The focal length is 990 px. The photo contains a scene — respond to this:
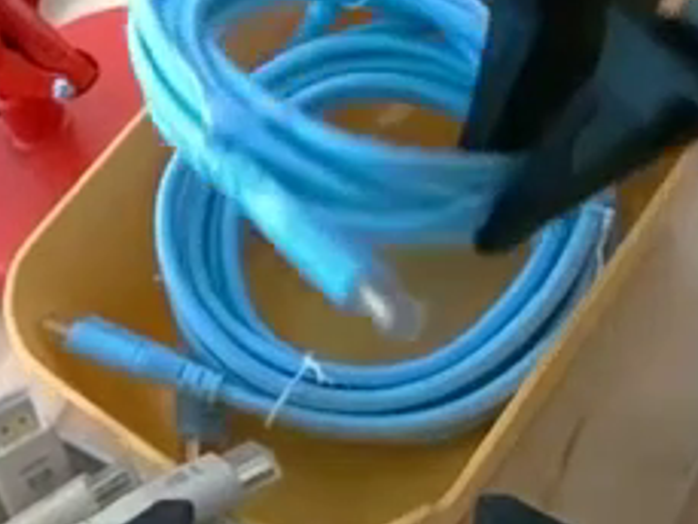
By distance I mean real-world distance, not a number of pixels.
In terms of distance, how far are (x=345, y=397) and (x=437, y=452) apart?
0.045m

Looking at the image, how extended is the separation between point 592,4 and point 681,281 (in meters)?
0.132

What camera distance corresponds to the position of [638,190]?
324mm

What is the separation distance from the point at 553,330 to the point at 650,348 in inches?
2.21

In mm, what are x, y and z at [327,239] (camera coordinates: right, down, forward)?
(-6, -5, 236)

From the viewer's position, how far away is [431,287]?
0.343 metres

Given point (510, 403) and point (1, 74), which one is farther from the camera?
point (1, 74)

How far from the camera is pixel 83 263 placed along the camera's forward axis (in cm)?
30.0

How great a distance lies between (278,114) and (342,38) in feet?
0.304

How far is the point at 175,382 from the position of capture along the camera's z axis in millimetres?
277

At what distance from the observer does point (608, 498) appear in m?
0.297

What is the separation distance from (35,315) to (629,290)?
0.624 ft

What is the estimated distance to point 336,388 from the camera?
0.279 metres

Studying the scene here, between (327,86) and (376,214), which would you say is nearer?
(376,214)

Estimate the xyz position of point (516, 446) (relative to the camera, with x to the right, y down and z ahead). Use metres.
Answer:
(0.051, 0.058, 0.310)

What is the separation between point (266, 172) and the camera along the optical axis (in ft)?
0.774

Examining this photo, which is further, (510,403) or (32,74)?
(32,74)

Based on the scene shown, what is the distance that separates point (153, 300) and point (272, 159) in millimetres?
103

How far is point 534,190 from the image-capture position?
235 mm

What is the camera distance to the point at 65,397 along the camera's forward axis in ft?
0.842

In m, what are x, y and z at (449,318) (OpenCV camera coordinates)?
(0.033, 0.019, 0.335)
